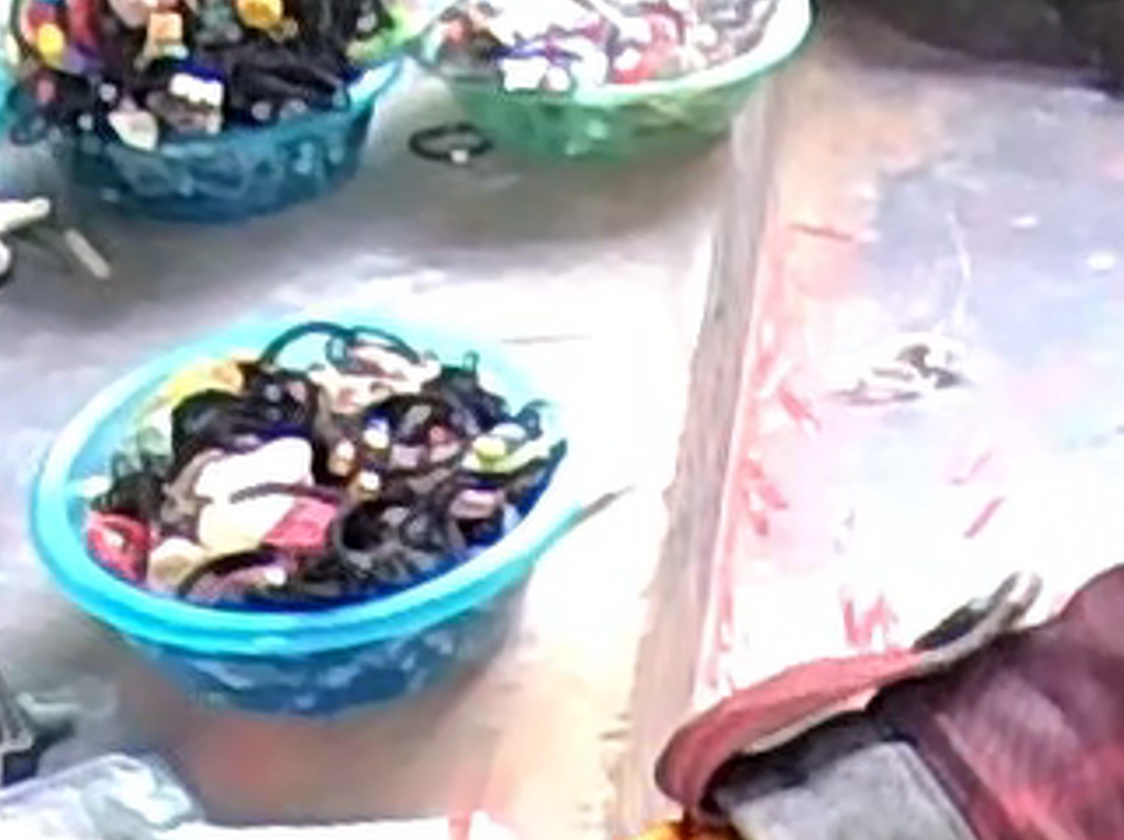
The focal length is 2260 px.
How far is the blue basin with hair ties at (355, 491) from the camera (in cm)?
95.5
